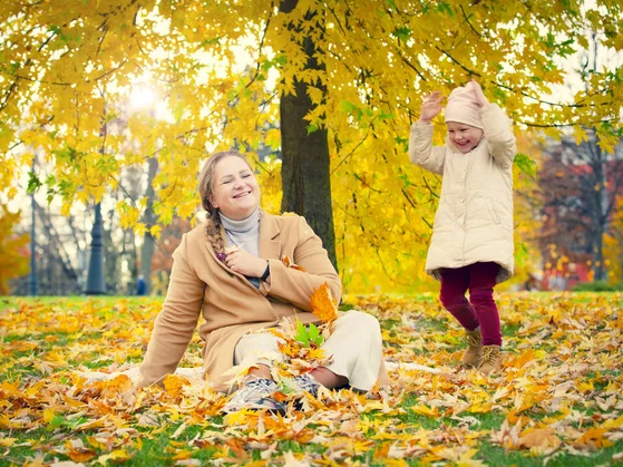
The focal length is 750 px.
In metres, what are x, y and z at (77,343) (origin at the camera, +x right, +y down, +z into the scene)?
(-2.04, 0.96, 6.49)

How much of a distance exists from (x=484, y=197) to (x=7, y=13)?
4.43 meters

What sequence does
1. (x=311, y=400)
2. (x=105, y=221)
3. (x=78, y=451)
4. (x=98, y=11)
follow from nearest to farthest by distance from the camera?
(x=78, y=451)
(x=311, y=400)
(x=98, y=11)
(x=105, y=221)

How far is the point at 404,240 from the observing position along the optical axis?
8255mm

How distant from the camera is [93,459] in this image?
2.85m

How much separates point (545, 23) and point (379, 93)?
5.19 feet

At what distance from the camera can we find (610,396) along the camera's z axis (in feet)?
11.6

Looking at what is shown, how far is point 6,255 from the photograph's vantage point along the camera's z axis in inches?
1034

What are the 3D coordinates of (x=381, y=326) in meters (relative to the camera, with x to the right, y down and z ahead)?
(0.68, 0.90, 7.22)

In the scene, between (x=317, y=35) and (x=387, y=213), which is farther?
(x=387, y=213)

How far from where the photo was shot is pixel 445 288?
497 cm

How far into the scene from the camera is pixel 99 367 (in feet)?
18.2

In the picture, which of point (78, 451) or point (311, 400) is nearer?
point (78, 451)

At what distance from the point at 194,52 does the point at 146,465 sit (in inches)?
224

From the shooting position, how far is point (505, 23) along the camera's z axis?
6841 mm

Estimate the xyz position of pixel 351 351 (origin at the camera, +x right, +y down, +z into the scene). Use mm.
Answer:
(201, 593, 3743)

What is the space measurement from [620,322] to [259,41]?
452 cm

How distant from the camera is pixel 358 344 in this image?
3779 millimetres

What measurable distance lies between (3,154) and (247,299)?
3.90 m

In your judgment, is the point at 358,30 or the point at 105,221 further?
the point at 105,221

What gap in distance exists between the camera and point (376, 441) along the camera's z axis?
293 centimetres

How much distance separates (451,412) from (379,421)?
1.31 ft

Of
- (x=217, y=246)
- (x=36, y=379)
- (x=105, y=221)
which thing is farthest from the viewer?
(x=105, y=221)
